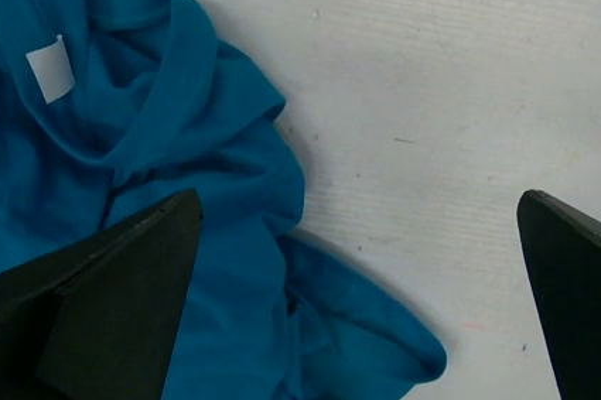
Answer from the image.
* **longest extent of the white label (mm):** 24
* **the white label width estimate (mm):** 16
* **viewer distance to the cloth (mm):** 265
